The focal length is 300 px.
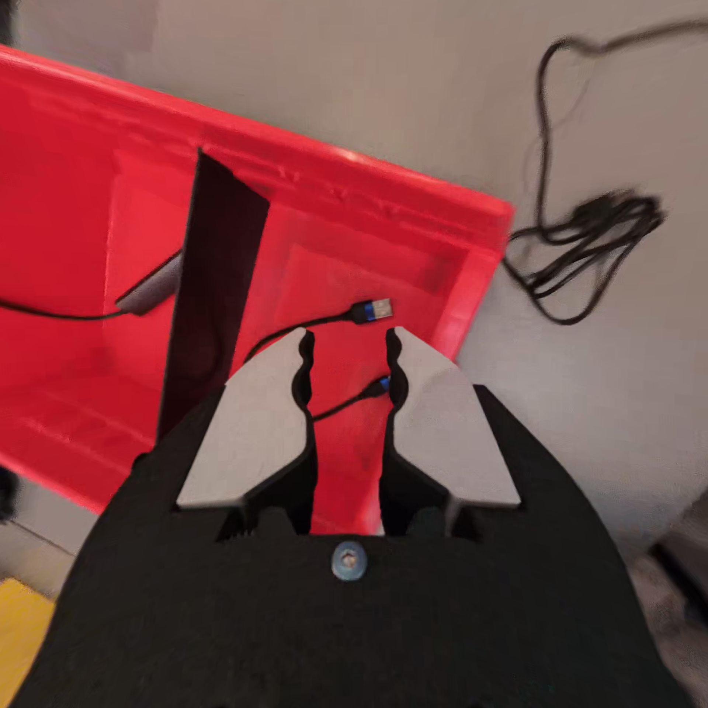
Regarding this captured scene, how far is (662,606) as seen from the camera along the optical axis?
98.5 cm

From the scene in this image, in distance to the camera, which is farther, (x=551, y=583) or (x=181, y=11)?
(x=181, y=11)

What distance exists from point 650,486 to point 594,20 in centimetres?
28.0

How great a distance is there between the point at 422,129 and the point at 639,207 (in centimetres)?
13.1

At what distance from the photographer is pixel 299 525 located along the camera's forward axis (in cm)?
19.3

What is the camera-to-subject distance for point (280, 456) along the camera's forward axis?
2.77 inches

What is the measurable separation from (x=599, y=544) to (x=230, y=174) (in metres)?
0.202

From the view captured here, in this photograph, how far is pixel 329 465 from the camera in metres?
0.250

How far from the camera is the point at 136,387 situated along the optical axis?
0.876 ft

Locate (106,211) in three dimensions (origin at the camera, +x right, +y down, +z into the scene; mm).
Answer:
(-195, -112, 234)

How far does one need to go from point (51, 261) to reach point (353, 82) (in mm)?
243

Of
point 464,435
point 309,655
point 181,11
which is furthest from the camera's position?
point 181,11

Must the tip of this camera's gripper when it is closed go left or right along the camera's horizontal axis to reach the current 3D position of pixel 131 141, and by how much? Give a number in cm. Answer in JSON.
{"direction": "left", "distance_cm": 13.5}

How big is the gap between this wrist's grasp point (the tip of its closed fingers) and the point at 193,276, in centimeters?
9.5

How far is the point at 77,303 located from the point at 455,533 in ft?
1.024

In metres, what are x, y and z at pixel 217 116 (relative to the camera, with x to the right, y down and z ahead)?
(-0.050, -0.087, 0.108)

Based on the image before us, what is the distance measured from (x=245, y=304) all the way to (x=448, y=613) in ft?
0.740

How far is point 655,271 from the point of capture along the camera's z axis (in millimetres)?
174

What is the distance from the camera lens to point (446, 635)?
4.1 centimetres

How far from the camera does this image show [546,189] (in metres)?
0.176

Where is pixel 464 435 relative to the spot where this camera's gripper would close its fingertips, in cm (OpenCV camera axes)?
(3.0, 3.1, -6.7)

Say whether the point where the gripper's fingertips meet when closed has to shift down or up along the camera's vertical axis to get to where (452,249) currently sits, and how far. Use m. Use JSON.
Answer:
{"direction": "up", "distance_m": 0.046}

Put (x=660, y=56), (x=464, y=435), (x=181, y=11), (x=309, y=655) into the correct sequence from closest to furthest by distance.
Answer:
(x=309, y=655)
(x=464, y=435)
(x=660, y=56)
(x=181, y=11)

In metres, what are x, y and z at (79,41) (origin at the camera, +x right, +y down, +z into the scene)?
(-0.198, -0.226, 0.215)

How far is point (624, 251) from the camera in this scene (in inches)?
6.69

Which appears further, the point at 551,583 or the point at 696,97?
the point at 696,97

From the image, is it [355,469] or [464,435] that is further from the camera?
[355,469]
